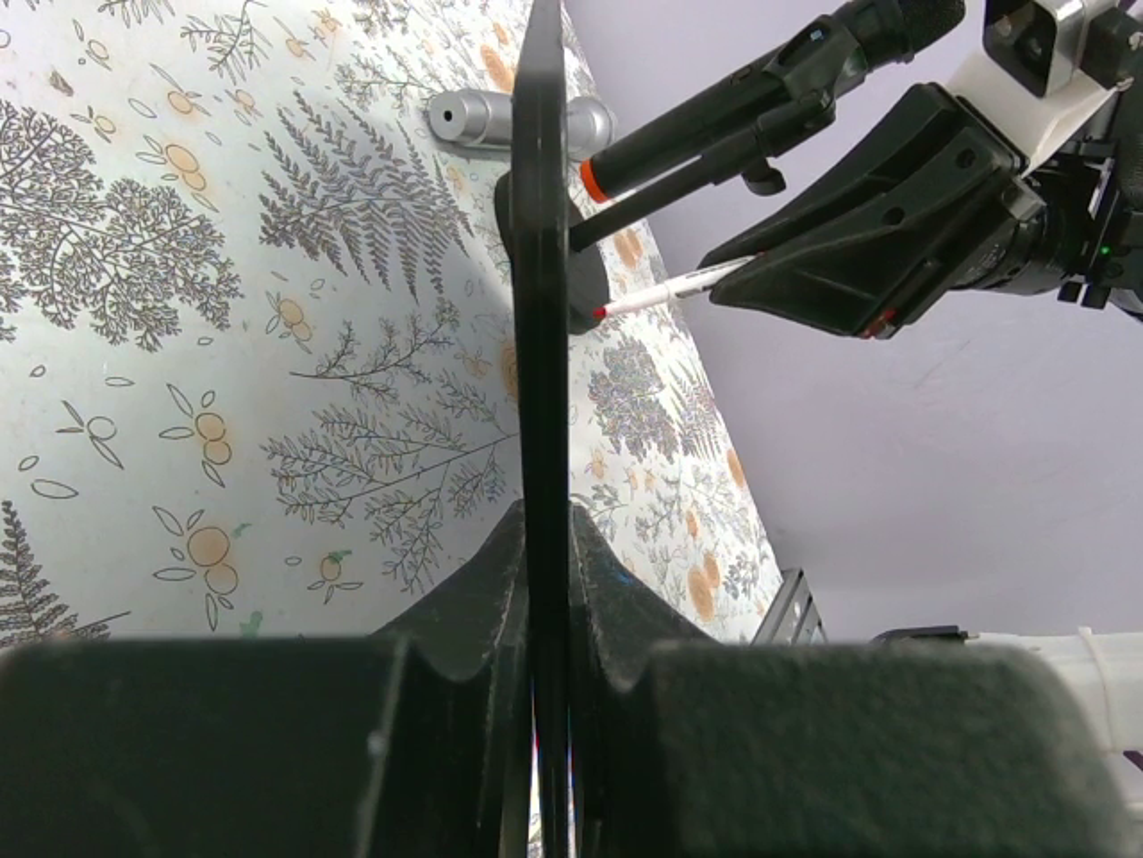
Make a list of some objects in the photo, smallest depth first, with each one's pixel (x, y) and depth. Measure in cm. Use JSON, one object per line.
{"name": "silver metal cylinder", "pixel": [459, 117], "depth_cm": 38.3}
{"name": "black microphone", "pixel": [883, 33], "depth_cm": 38.9}

